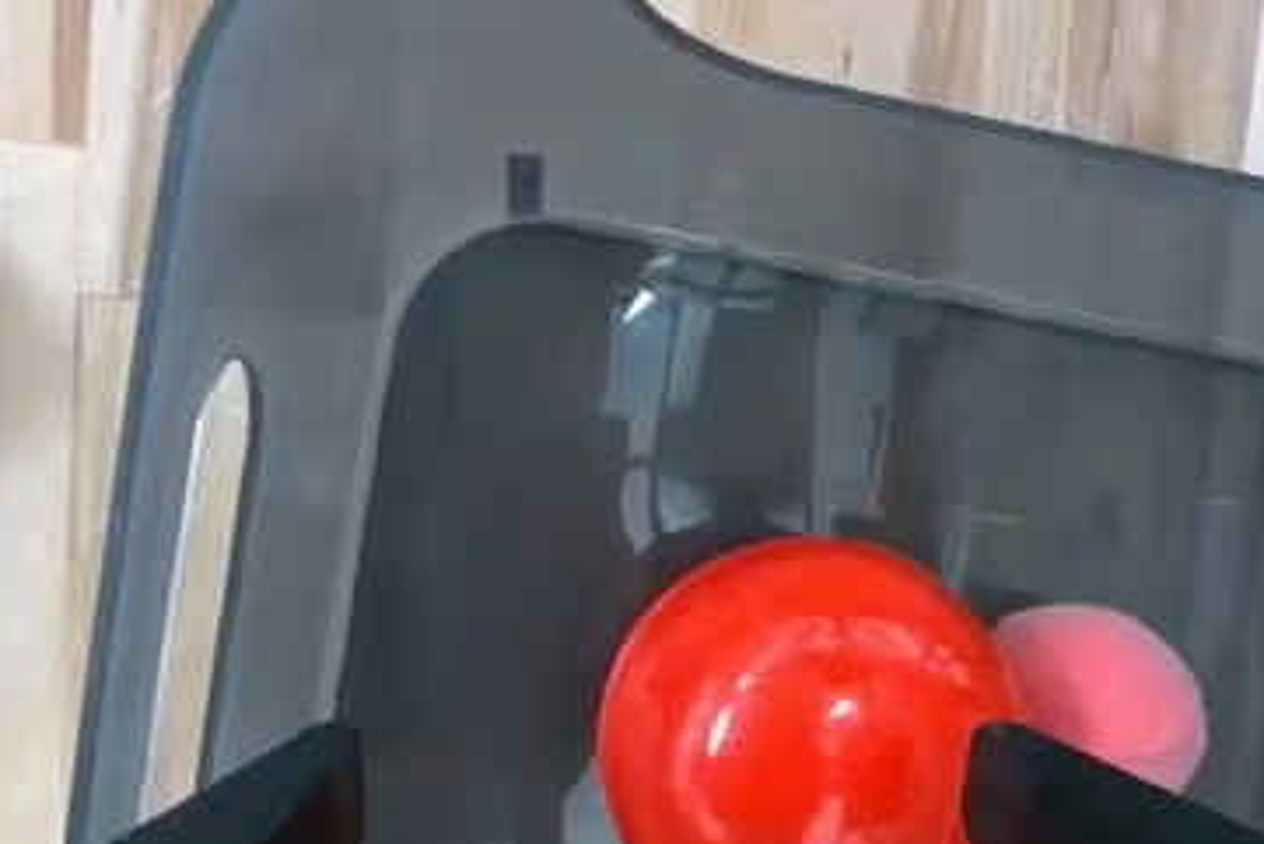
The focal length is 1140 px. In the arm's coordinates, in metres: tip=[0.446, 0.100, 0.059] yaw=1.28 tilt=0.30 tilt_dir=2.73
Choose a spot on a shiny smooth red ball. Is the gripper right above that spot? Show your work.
Shiny smooth red ball: at (807, 747)
Spot straight below the gripper: (660, 728)
Error right in the image ≈ 0.017 m
Error up in the image ≈ -0.002 m
Image right, in the arm's axes = (cos(yaw), sin(yaw)) = (cos(1.28), sin(1.28)) = (0.287, 0.958)
Image up, in the arm's axes = (-sin(yaw), cos(yaw)) = (-0.958, 0.287)
Move = error right × image right + error up × image up = 0.017 × (0.287, 0.958) + (-0.002) × (-0.958, 0.287) = (0.007, 0.016) m
New position = tip + move = (0.446, 0.100) + (0.007, 0.016) = (0.453, 0.116) m
Distance to move = √(0.007² + 0.016²) = 0.017 m
Lined up (within 0.02 m)? 0.017 < 0.02, so yes
